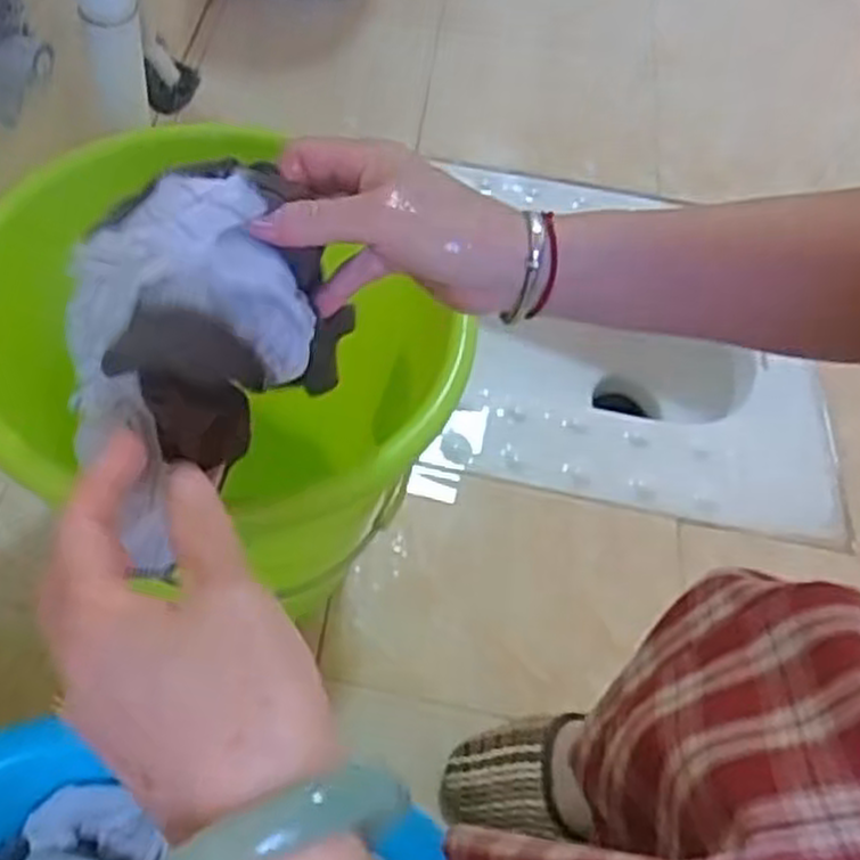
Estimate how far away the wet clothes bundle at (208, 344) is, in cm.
40.8
